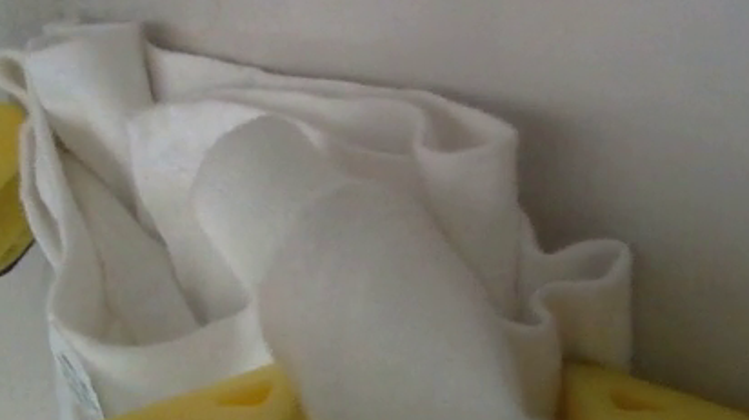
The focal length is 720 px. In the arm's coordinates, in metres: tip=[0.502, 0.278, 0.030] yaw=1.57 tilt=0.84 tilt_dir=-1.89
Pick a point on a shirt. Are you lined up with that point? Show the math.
Shirt: at (397, 302)
Spot straight below the gripper: (506, 357)
Offset right in the picture ≈ 0.012 m, after correcting for the viewing angle (in raw pixels, the point is left of the landing spot)
Offset up in the picture ≈ 0.023 m
Picture right, in the arm's axes = (cos(yaw), sin(yaw)) = (cos(1.57), sin(1.57)) = (0.001, 1.000)
Picture up, in the arm's axes = (-sin(yaw), cos(yaw)) = (-1.000, 0.001)
Move = offset right · picture right + offset up · picture up = 0.012 · (0.001, 1.000) + 0.023 · (-1.000, 0.001) = (-0.023, 0.012) m
Target = tip + move = (0.502, 0.278) + (-0.023, 0.012) = (0.479, 0.290) m
Length of the move = √((-0.023)² + 0.012²) = 0.026 m
Lined up (within 0.02 m)? 0.026 ≥ 0.02, so no
